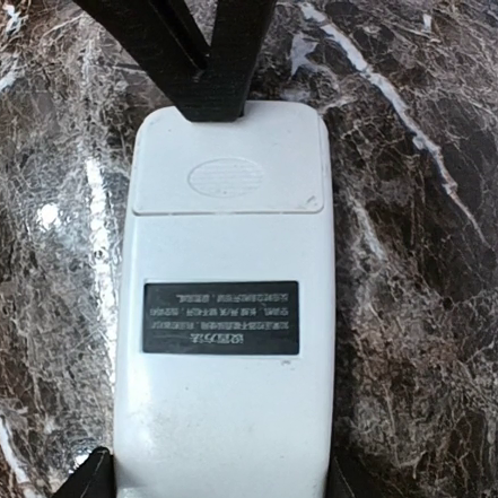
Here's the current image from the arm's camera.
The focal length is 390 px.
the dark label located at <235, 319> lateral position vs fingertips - 0.004 m right.
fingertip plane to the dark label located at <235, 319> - 0.013 m.
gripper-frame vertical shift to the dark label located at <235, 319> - 0.040 m up.
